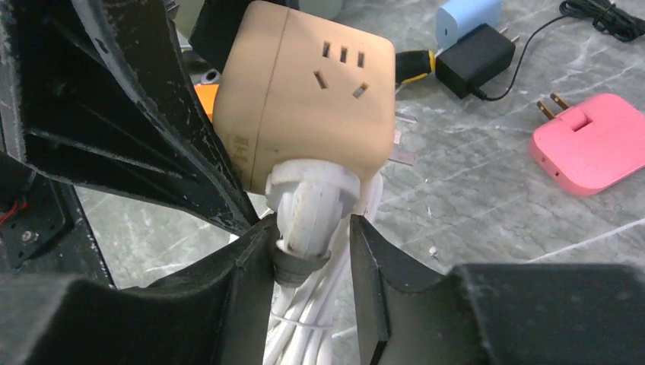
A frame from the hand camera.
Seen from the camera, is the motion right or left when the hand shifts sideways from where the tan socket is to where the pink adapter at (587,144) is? right
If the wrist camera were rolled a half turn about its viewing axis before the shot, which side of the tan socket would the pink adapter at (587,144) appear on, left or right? left
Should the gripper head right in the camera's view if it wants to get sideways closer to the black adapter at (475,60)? yes
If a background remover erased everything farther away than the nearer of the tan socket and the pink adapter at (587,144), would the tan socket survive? yes
